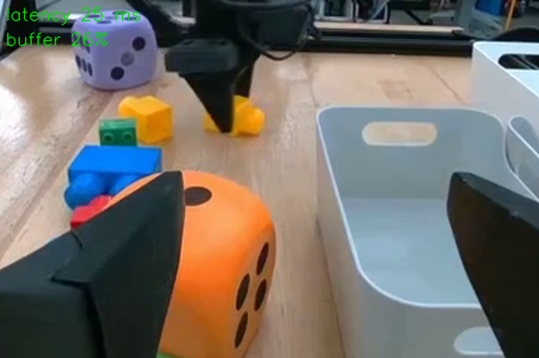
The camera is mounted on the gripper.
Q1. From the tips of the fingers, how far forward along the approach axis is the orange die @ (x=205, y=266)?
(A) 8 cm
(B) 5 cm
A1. A

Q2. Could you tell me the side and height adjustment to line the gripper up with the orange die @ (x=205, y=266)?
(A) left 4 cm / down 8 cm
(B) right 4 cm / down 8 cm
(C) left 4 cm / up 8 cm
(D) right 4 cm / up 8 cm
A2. A

